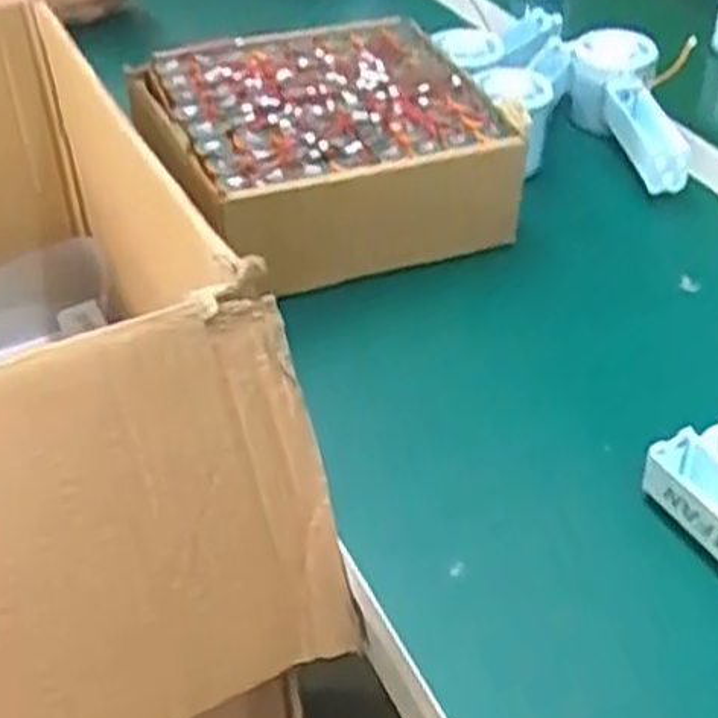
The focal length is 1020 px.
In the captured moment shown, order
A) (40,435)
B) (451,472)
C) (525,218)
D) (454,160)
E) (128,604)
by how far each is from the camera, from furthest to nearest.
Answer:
(451,472) > (525,218) > (454,160) > (128,604) > (40,435)

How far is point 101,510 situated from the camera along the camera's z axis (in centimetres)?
41.3

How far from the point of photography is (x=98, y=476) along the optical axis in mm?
406

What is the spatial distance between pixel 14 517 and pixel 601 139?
492mm

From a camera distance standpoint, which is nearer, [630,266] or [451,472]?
[630,266]

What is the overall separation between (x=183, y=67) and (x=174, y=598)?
1.115ft

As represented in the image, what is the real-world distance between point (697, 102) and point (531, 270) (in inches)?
12.04

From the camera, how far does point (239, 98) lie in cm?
60.3

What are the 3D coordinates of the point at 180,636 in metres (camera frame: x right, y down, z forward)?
(-0.077, 0.119, 0.446)

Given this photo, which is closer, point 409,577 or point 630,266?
point 630,266

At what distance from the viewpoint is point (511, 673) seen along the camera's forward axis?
33.64 inches

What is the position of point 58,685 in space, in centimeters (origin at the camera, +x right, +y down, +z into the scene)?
(-12.3, 13.4, 42.8)

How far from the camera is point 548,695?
33.67 inches

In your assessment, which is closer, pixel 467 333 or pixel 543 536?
pixel 467 333

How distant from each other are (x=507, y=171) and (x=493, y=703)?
489mm

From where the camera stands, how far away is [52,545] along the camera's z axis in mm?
409

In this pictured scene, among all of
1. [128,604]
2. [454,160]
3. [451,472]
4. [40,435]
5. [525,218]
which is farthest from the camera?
[451,472]

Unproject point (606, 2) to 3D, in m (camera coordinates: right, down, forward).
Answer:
(0.242, -0.349, 0.987)

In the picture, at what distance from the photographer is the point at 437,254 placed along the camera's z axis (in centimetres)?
61.0

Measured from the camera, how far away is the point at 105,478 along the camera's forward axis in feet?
1.338

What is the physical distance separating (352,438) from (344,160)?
0.239 metres

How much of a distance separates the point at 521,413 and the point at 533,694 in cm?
26.7

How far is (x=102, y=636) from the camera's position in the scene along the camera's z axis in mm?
433
